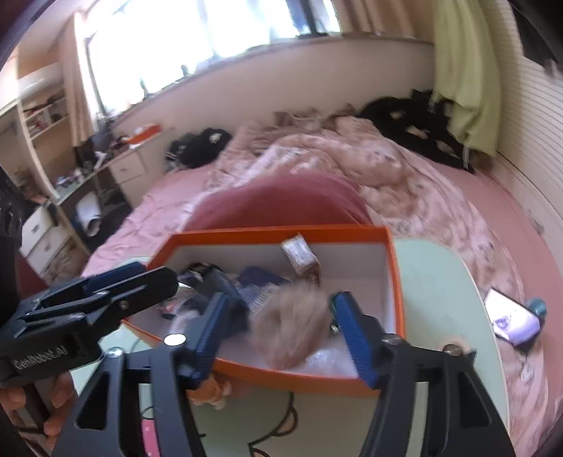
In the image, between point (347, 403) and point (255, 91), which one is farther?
point (255, 91)

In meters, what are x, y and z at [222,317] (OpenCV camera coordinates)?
(-0.027, 0.040, 0.091)

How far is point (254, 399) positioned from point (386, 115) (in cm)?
122.7

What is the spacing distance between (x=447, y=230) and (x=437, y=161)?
1.783ft

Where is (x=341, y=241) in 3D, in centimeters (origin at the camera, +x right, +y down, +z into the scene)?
(5.6, 1.2, 20.0)

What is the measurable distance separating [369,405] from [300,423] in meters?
0.057

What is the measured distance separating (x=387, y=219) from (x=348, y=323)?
18.42 inches

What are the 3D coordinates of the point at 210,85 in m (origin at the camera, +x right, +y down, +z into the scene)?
(-0.410, -0.857, 1.048)

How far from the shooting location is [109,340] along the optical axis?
0.678 ft

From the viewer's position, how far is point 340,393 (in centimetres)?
12.4

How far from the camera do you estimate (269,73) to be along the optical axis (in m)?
0.975

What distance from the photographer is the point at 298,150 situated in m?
0.609

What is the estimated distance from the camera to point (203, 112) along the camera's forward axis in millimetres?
1162

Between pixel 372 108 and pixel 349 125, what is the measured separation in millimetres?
229

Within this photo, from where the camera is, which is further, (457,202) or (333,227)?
(457,202)

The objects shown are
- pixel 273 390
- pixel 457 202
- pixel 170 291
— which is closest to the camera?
pixel 170 291

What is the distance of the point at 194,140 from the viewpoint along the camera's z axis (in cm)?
119.4

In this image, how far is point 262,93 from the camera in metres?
1.056

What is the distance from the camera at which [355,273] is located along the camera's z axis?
0.699 ft

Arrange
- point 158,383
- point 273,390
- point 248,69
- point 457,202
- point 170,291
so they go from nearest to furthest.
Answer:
point 158,383
point 170,291
point 273,390
point 457,202
point 248,69

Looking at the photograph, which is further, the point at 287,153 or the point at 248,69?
the point at 248,69

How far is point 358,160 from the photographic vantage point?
1.852 ft

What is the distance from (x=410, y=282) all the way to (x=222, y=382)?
8.47 inches
